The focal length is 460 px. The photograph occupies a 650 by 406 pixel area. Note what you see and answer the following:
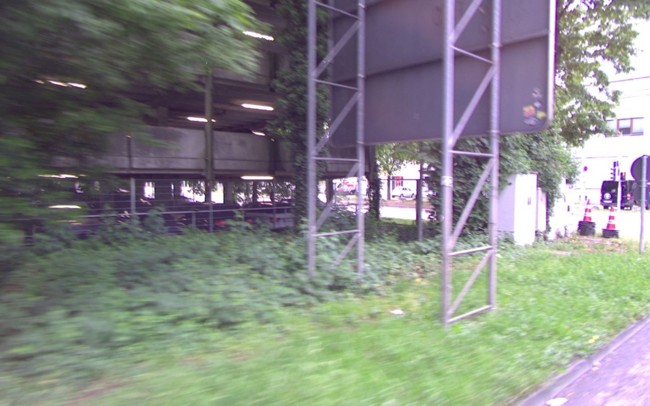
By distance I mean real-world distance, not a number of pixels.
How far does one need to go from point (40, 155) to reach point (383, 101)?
174 inches

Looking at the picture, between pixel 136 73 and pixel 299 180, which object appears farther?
pixel 299 180

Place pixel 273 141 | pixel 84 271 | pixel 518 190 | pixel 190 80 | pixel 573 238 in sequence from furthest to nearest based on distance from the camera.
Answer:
pixel 273 141 → pixel 573 238 → pixel 518 190 → pixel 84 271 → pixel 190 80

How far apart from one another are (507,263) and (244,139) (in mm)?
9498

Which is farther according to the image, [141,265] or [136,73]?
[141,265]

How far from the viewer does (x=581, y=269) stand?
7.54 m

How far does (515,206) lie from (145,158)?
10.00 metres

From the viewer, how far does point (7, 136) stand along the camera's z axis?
380cm

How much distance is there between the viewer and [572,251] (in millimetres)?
10011

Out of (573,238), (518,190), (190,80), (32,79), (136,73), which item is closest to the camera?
(32,79)

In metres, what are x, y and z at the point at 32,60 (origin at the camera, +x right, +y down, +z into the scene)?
(-2.68, -1.26, 3.96)

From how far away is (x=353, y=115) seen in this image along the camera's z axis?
22.9ft

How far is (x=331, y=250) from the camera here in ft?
29.5

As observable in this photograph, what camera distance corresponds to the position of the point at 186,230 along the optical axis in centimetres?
1298

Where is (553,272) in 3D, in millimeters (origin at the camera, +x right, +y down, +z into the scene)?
(3586, 1048, 7534)

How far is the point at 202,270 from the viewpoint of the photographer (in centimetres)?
895

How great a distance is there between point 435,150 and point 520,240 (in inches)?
112

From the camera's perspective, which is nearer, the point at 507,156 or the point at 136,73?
the point at 136,73

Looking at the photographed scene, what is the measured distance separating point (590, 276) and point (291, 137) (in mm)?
7606

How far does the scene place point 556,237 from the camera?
1295 centimetres

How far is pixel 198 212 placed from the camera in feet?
46.4

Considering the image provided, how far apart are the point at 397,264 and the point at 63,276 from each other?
5.87 metres

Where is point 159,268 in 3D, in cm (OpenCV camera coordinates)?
(-278, 105, 747)
